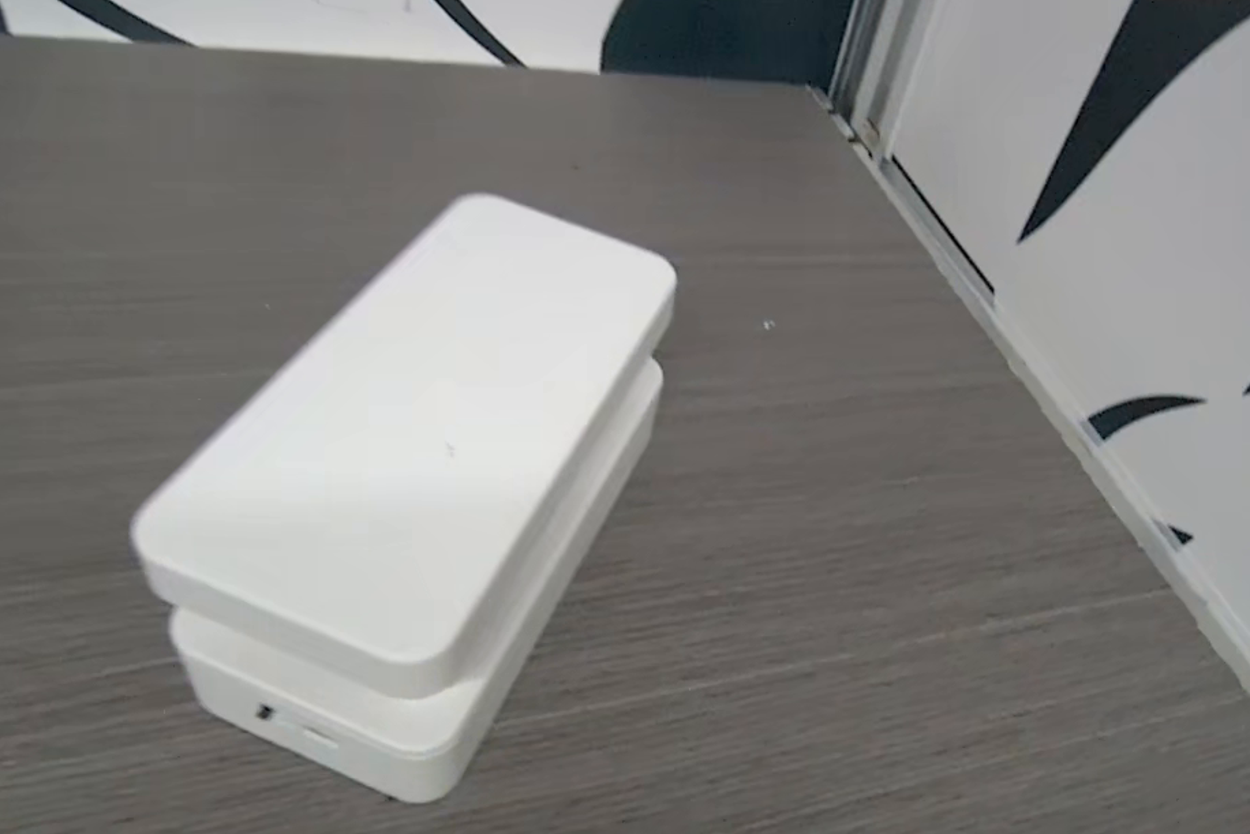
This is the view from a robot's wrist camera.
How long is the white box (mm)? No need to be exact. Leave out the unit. 146
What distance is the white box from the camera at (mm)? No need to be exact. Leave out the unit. 182
